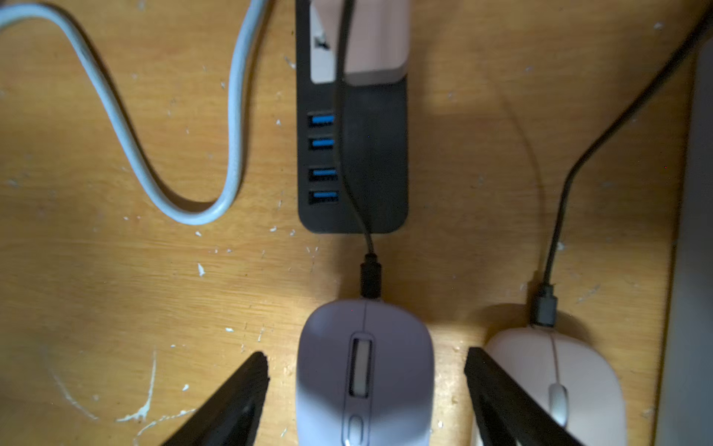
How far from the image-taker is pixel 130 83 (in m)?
0.16

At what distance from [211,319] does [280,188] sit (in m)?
0.09

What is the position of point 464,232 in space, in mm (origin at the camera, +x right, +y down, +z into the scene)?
(53, 5, 127)

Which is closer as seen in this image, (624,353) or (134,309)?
(624,353)

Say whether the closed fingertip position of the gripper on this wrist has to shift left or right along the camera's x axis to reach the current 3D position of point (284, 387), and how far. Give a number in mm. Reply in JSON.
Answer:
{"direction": "left", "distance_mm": 45}

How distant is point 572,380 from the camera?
0.10m

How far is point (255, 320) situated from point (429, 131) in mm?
140

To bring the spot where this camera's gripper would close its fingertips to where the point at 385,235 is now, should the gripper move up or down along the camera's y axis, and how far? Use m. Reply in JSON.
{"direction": "up", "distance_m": 0.043}

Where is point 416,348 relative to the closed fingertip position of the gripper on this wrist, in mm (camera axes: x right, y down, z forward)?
(21, -5, 0)

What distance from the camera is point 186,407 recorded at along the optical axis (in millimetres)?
157

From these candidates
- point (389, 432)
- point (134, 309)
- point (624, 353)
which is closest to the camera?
point (389, 432)

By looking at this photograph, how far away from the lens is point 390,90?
9.9cm

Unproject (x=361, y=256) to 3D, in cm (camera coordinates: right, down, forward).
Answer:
(0.1, 1.8, 13.6)

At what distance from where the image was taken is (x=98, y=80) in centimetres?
16.1

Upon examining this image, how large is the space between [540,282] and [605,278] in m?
0.03

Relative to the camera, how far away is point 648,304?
11.3cm

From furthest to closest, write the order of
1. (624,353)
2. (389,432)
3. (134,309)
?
(134,309), (624,353), (389,432)

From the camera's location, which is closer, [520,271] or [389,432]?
[389,432]

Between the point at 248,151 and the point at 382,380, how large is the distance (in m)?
0.13

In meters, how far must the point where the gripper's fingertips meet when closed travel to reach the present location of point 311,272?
0.06

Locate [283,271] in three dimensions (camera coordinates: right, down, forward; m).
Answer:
(-0.045, 0.027, 0.144)

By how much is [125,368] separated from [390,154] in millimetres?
214

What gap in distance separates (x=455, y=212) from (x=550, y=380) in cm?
7.7

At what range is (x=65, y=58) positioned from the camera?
171 mm

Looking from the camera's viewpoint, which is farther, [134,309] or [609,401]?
[134,309]

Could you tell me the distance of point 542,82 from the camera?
119mm

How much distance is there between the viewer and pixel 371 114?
0.330 ft
